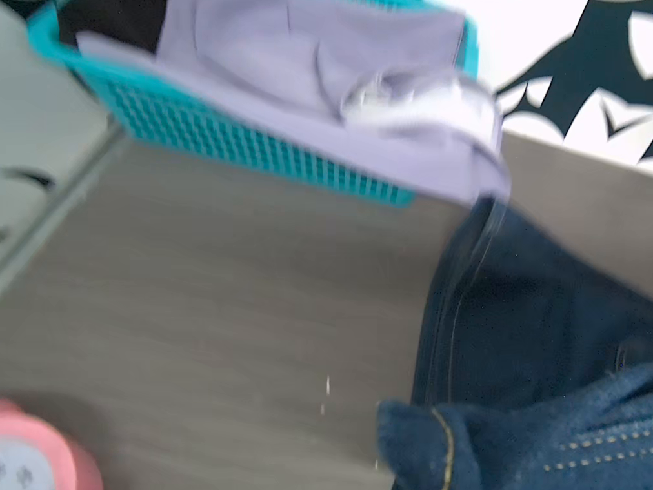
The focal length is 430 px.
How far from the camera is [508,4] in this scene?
1.606 feet

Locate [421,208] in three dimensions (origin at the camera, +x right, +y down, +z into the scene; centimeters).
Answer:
(10.6, -3.8, 46.7)

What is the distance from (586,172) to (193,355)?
1.638 feet

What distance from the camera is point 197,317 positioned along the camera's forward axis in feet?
1.286

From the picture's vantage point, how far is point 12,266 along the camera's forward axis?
0.419 m

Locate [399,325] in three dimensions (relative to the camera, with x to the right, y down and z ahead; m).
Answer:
(0.067, 0.067, 0.388)

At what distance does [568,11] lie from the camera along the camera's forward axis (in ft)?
1.534

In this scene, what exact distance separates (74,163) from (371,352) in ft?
1.119

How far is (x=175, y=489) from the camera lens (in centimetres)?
32.3

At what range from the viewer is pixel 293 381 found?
0.361 m

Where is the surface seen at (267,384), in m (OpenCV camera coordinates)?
(-0.040, 0.099, 0.360)

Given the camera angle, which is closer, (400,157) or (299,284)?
(400,157)

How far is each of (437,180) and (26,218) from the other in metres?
0.354

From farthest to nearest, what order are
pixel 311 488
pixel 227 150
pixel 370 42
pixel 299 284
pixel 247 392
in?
pixel 370 42 → pixel 227 150 → pixel 299 284 → pixel 247 392 → pixel 311 488

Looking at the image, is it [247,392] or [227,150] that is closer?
[247,392]

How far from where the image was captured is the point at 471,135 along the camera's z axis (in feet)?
1.233

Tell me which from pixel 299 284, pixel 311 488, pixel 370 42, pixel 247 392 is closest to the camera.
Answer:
pixel 311 488

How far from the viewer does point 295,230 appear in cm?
44.5

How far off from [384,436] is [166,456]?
0.290 metres

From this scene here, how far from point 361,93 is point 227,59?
0.181 meters

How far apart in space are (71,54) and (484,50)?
16.89 inches

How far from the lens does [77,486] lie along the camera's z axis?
291mm

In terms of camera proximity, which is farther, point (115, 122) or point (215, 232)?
point (115, 122)
